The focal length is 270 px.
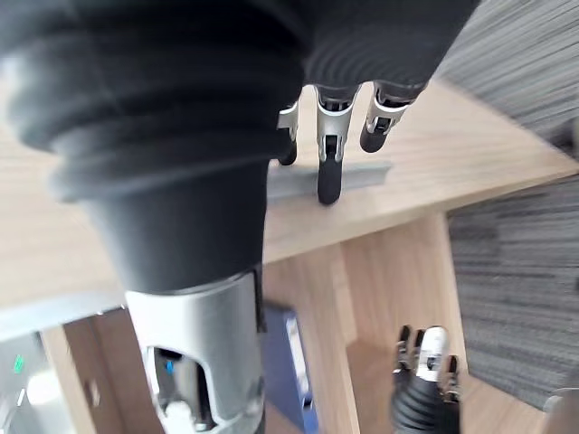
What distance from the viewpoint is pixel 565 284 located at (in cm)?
57.6

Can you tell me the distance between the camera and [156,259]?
5.3cm

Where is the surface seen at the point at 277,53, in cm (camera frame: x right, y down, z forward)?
(-0.1, -3.5, 5.5)

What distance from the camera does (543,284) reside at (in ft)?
1.998

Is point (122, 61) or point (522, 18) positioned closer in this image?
point (122, 61)

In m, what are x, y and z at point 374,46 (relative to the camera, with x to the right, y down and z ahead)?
(0.023, -0.046, 0.069)

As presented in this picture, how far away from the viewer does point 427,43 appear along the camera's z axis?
0.069 meters

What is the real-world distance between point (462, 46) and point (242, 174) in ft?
2.764

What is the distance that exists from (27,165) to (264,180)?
0.368ft

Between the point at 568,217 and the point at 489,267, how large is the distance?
0.193 meters

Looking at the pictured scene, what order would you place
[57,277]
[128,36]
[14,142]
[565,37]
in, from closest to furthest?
[128,36]
[57,277]
[14,142]
[565,37]

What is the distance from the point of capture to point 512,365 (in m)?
0.674

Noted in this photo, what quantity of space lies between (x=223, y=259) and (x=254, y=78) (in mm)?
35

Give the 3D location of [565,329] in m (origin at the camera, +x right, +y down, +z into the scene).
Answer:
(0.631, 0.228, 0.587)

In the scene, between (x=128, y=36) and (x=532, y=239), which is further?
(x=532, y=239)

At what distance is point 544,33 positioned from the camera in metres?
0.520

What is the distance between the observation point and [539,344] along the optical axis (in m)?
0.631

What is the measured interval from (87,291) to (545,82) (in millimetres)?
812

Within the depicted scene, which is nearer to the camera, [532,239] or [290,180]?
[290,180]

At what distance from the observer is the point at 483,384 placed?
0.668 metres

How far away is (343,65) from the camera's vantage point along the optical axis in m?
0.078

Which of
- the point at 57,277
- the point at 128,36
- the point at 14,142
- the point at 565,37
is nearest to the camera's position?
the point at 128,36

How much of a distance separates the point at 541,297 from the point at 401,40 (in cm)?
81.7
